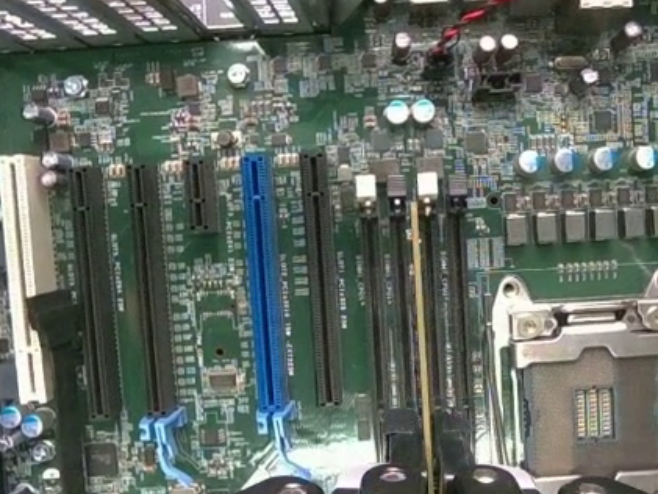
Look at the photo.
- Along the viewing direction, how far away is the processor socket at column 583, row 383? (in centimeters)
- 21.5cm, roughly.
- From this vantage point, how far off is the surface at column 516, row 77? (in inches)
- That's 8.1in.
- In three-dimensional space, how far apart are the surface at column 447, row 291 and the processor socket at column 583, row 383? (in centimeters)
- ~6.0cm
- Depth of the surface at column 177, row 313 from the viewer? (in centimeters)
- The surface at column 177, row 313 sits about 23.2cm away.
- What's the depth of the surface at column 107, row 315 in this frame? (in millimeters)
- Maybe 230mm.
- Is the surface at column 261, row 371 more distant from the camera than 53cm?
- No
